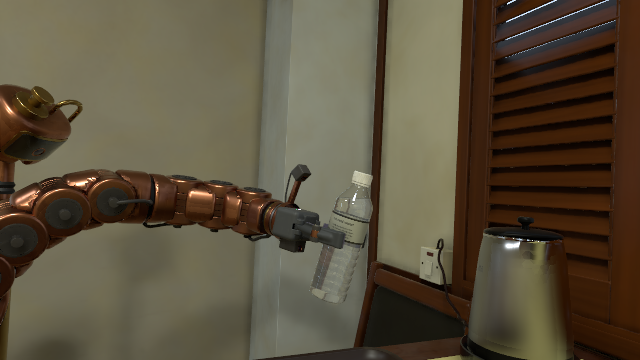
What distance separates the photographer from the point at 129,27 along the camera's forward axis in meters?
1.483

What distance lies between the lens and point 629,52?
710 millimetres

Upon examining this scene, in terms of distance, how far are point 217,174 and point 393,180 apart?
67.5 centimetres

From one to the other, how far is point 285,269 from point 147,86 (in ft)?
2.696

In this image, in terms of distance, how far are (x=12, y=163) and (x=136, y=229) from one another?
0.748m

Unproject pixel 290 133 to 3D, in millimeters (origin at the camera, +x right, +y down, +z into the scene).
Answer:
(-97, -153, 1371)

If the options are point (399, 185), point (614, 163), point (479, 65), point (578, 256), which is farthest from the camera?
point (399, 185)

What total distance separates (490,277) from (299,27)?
104.9 centimetres

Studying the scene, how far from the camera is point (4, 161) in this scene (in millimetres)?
761

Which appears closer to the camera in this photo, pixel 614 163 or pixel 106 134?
pixel 614 163

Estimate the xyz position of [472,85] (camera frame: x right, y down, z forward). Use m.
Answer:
(0.383, -0.237, 1.049)

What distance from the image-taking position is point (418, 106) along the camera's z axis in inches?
50.00

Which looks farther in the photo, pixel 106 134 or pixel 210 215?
pixel 106 134

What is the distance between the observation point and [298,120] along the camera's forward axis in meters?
1.382

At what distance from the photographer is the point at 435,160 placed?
3.881 feet

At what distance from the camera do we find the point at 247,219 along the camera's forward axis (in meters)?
0.759

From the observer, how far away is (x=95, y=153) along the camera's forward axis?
1440mm

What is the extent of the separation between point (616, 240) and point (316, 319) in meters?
0.940

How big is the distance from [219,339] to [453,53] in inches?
51.27

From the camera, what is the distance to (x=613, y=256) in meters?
0.716

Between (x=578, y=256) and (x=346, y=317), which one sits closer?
(x=578, y=256)

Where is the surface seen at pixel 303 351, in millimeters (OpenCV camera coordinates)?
(-55, 570, 1388)

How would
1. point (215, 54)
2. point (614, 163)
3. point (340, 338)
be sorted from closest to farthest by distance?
1. point (614, 163)
2. point (340, 338)
3. point (215, 54)
